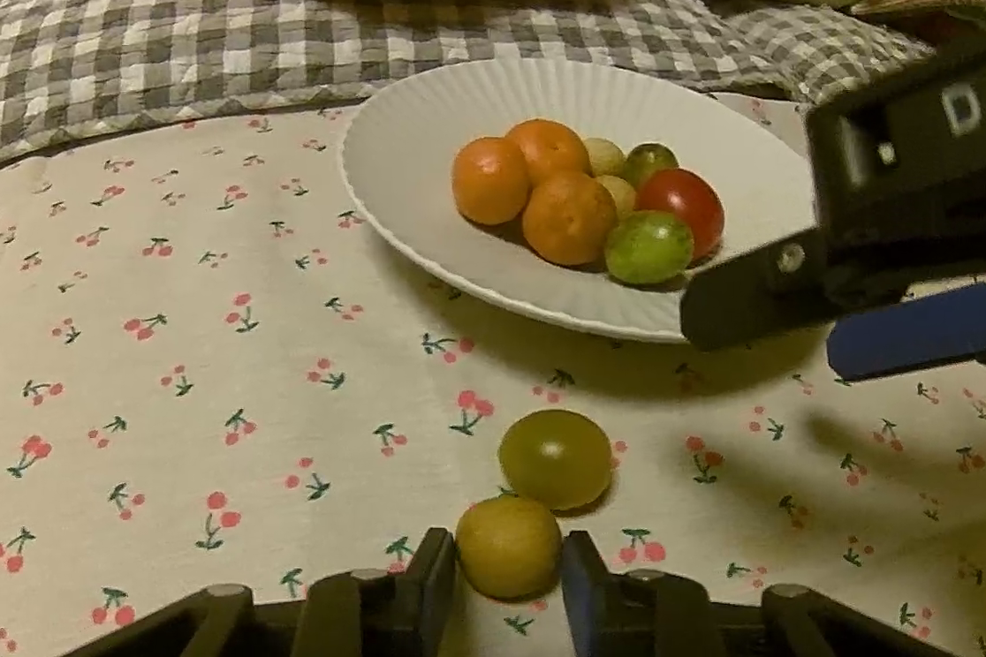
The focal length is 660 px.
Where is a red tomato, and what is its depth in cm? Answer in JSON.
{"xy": [677, 193], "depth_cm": 24.7}
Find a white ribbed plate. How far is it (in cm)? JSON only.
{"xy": [402, 141], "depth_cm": 26.8}
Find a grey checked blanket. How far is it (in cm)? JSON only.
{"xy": [93, 33], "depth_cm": 28.9}
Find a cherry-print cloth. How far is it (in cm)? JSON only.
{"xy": [108, 381], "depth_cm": 20.3}
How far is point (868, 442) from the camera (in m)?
0.222
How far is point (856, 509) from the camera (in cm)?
20.1
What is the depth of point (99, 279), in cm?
23.5
